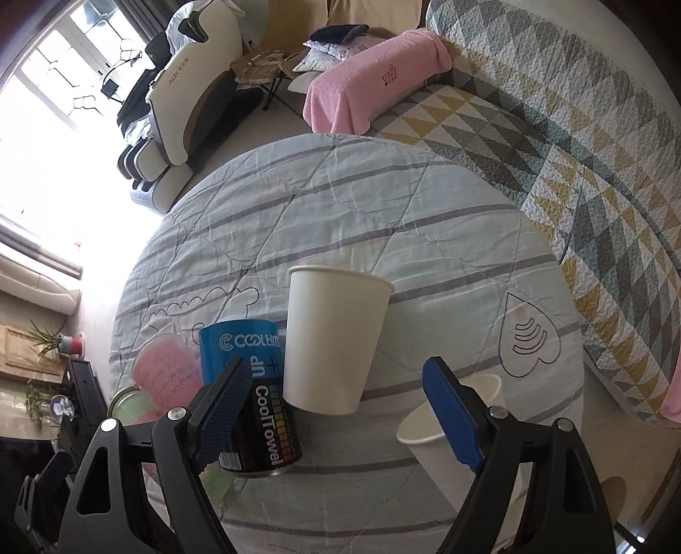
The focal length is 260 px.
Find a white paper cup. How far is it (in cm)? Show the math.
Location: (336, 308)
Endpoints: (320, 413), (343, 269)
Size in the image = sqrt((343 - 320)^2 + (413 - 269)^2) = 146 px
True size ≈ 8.8 cm
Distance = focal length * true size / size in the image = 260 * 8.8 / 146 = 15.7 cm
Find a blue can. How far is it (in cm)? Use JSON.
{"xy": [263, 443], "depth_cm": 14.6}
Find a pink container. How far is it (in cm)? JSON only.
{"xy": [166, 370], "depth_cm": 17.8}
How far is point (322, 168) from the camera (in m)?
0.26
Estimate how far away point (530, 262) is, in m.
0.18
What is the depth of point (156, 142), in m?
1.05
